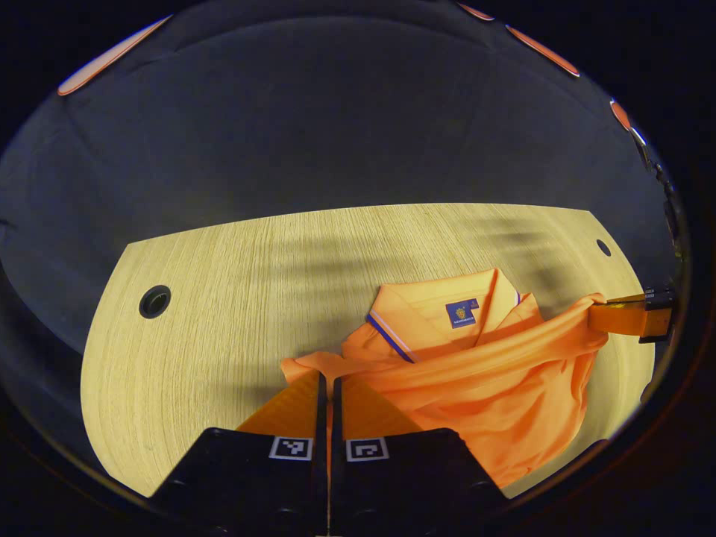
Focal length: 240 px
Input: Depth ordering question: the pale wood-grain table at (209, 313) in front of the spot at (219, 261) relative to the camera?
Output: Yes
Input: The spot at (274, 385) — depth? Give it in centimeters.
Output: Depth: 20.0 centimeters.
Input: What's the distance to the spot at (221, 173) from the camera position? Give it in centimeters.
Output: It's about 26.3 centimeters away.
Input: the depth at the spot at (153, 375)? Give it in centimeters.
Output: Looks like 18.1 centimeters.
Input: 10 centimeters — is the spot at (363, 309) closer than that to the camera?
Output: No
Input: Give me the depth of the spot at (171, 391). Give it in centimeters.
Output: The camera is 17.5 centimeters from the spot at (171, 391).
